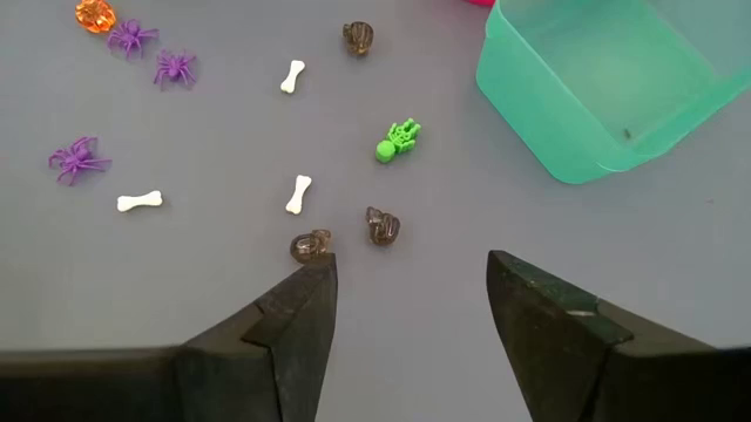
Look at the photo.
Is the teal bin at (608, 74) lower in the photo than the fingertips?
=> no
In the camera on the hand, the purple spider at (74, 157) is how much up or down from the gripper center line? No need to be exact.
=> up 5 millimetres
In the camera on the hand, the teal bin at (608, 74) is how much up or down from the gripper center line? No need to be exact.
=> up 52 millimetres
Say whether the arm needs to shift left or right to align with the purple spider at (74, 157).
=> left
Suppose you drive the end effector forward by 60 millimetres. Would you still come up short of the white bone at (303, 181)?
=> yes
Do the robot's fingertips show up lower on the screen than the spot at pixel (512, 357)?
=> no
